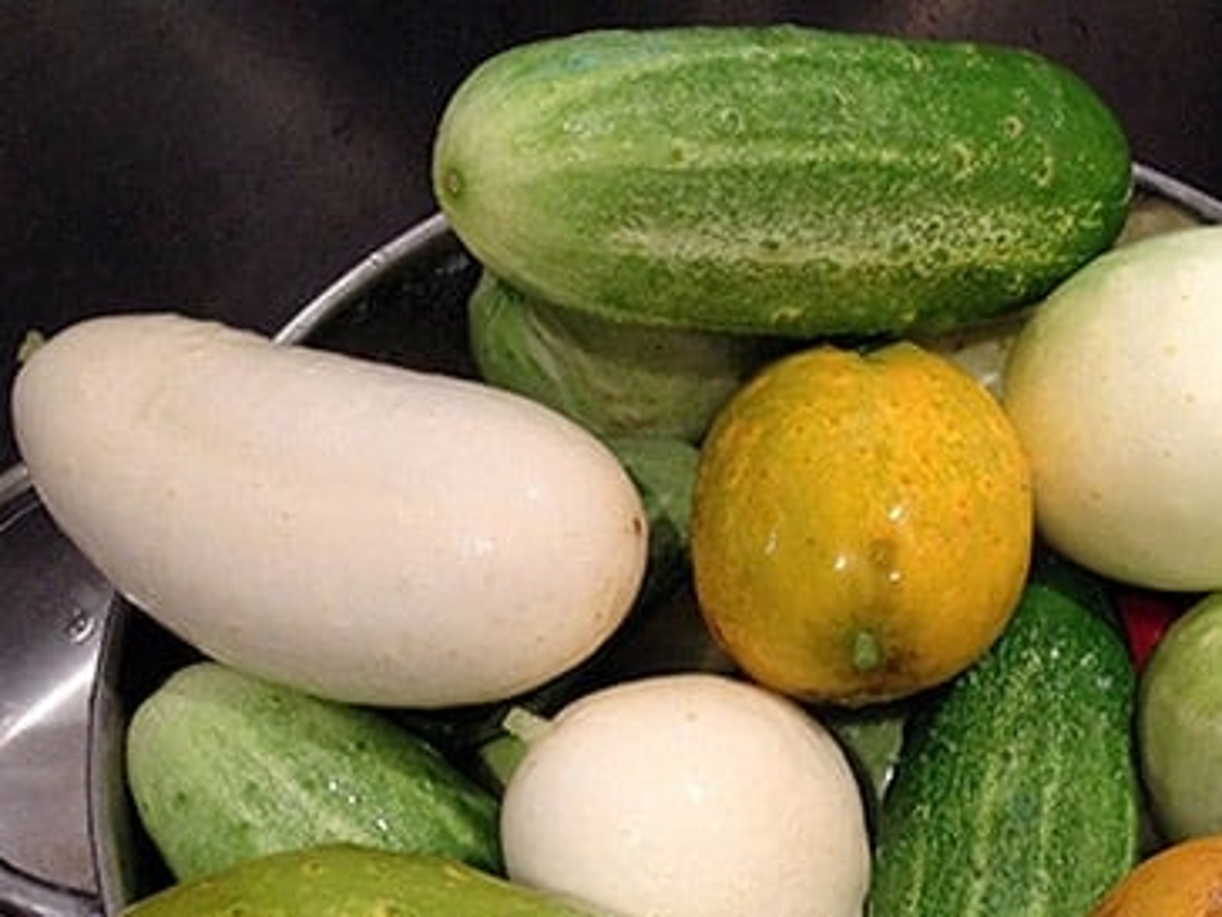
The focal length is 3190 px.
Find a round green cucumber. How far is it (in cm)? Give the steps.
Location: (290, 777)
Edge pixels: (125, 747), (495, 811)
Apparent size = sqrt((495 - 125)^2 + (811 - 747)^2) = 375 px
Actual size: about 6.6 cm
Distance from the camera = focal length * actual size / apparent size = 3190 * 6.6 / 375 = 56.1 cm
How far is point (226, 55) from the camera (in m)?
0.727
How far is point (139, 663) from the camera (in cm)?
58.6
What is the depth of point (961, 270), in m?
0.572
